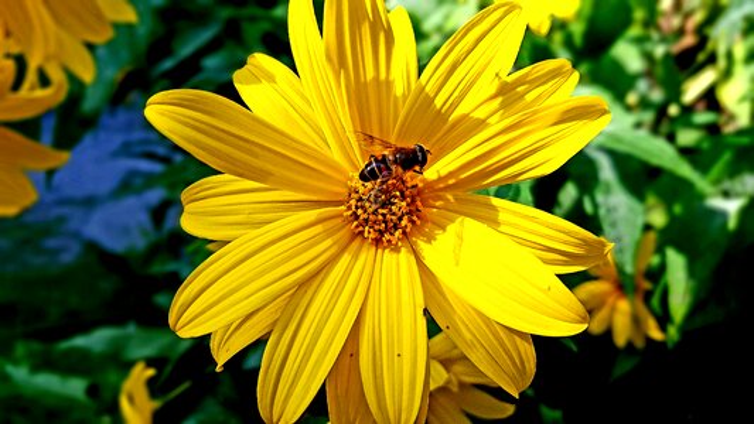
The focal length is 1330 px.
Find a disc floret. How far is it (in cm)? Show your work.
Pixel: (384, 208)
Opposite edges: (344, 215), (420, 201)
Size in the image = sqrt((420 - 344)**2 + (215 - 201)**2) = 77 px
Physical size ~ 1.5 cm
Depth = focal length * physical size / size in the image = 1330 * 1.5 / 77 = 25.9 cm
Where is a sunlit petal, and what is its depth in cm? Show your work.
Pixel: (256, 270)
Opposite edges: (170, 322), (341, 219)
Size in the image = sqrt((341 - 170)**2 + (322 - 219)**2) = 200 px
Physical size ~ 3.6 cm
Depth = focal length * physical size / size in the image = 1330 * 3.6 / 200 = 23.9 cm
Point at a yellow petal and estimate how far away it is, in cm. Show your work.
Pixel: (244, 143)
Opposite edges: (149, 101), (344, 188)
Size in the image = sqrt((344 - 149)**2 + (188 - 101)**2) = 214 px
Physical size ~ 3.9 cm
Depth = focal length * physical size / size in the image = 1330 * 3.9 / 214 = 24.2 cm
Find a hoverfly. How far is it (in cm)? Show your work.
Pixel: (388, 163)
Opposite edges: (360, 177), (423, 146)
Size in the image = sqrt((423 - 360)**2 + (177 - 146)**2) = 70 px
Physical size ~ 1.3 cm
Depth = focal length * physical size / size in the image = 1330 * 1.3 / 70 = 24.7 cm
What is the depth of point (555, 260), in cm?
24.0
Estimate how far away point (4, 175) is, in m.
0.341
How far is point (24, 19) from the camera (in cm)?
33.0
